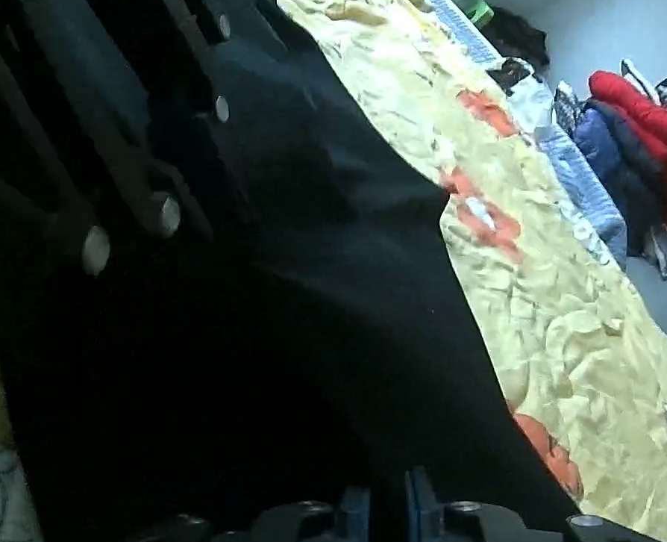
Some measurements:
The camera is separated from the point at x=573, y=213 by 0.672 meters.
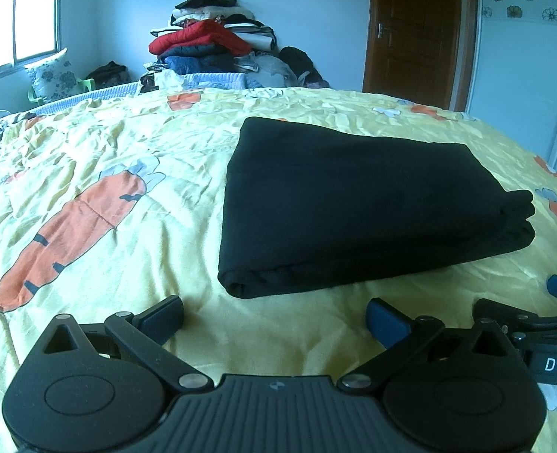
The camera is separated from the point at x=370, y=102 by 0.580 meters.
